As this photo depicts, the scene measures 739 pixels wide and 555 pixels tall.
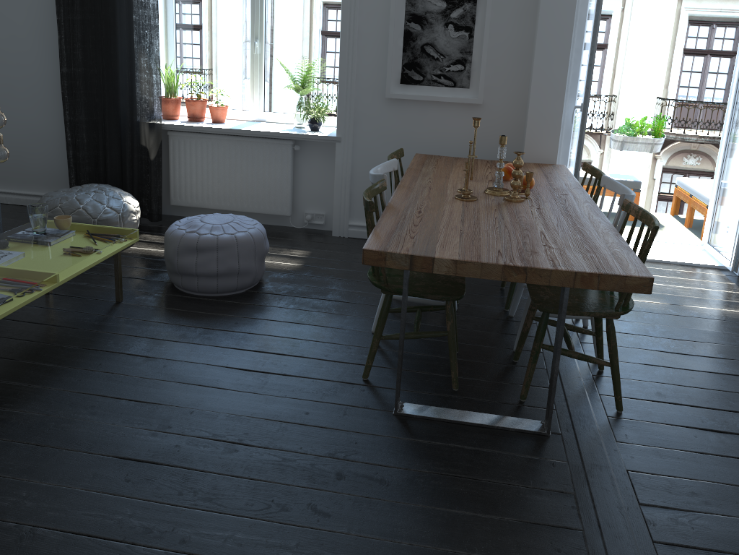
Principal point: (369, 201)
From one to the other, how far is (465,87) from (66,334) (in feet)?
9.66

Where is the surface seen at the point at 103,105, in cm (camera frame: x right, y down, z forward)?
(-201, -72, 480)

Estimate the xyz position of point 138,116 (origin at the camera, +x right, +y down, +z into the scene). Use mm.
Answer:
(-1747, -641, 4800)

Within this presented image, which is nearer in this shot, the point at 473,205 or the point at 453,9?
the point at 473,205

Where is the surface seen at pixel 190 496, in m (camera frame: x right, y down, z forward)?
(-0.58, 0.95, 2.05)

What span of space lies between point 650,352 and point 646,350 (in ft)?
0.08

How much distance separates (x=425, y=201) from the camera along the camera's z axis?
3092 mm

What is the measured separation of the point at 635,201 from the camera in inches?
227

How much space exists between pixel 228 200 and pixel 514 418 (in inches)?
122

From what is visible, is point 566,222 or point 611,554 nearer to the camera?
point 611,554

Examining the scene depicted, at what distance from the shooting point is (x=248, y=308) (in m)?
3.49

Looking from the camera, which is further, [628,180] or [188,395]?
[628,180]

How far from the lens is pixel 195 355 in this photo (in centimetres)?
295

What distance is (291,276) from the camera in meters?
4.00

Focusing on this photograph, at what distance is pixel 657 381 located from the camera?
2.93 m

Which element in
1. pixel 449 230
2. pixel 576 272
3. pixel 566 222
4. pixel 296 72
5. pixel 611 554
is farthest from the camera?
pixel 296 72

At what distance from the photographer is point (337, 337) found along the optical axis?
126 inches

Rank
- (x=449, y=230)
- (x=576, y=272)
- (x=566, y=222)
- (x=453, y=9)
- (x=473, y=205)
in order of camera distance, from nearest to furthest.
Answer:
(x=576, y=272), (x=449, y=230), (x=566, y=222), (x=473, y=205), (x=453, y=9)

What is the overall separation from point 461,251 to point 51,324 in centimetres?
214

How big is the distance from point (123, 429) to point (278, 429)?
0.57 metres

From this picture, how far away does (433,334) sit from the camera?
275 cm

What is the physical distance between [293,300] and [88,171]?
232cm

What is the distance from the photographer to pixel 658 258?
4.69 m
